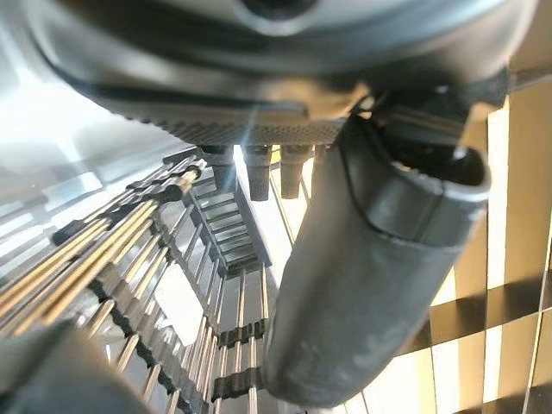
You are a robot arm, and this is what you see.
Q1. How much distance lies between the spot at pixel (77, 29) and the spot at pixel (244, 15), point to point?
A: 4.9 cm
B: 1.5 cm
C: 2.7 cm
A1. C

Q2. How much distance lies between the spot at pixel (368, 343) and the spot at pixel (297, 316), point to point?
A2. 1.8 cm.

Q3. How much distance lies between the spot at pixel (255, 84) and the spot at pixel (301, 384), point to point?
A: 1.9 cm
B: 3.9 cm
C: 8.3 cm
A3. C

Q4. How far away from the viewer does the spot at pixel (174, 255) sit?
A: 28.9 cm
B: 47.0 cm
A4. A

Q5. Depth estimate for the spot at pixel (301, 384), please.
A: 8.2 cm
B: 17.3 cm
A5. A

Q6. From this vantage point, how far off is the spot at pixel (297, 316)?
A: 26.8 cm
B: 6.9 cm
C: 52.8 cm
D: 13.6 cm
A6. B

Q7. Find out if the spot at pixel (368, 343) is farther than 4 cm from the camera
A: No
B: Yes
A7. B

